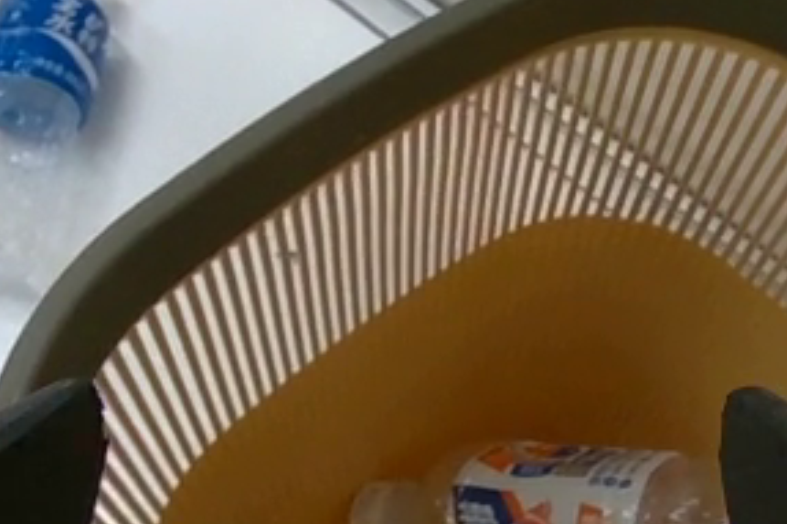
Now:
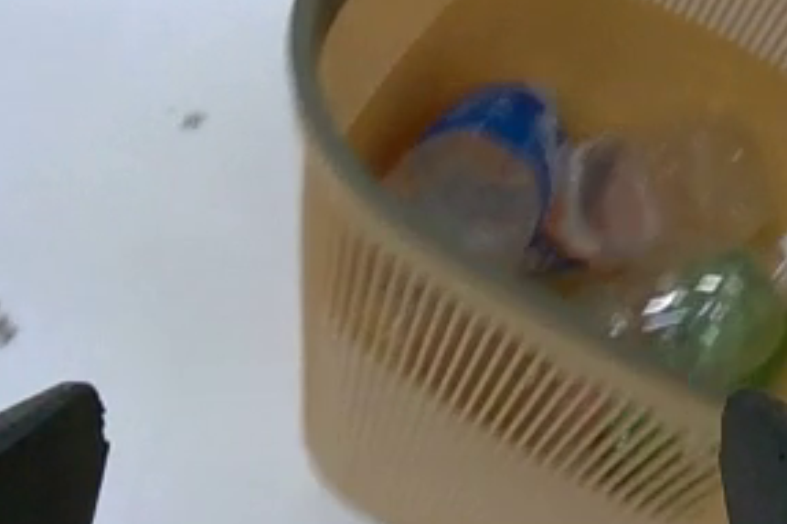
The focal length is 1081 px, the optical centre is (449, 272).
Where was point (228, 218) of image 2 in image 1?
hidden
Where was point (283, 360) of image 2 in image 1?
out of view
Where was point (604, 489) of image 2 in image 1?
out of view
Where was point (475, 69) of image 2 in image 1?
[536, 320]
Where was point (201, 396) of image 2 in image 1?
out of view
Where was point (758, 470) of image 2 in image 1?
on the gripper
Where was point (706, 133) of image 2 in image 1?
out of view
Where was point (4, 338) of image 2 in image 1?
out of view
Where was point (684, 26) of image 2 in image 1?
out of view
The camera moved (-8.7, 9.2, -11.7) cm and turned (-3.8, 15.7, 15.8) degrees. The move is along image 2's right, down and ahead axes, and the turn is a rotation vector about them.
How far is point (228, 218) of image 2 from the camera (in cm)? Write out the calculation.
Same point in image 1: hidden, so can't triangulate
Depth: about 61.9 cm
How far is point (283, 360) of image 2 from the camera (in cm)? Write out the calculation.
Same point in image 1: out of view, so can't triangulate
Depth: about 58.3 cm
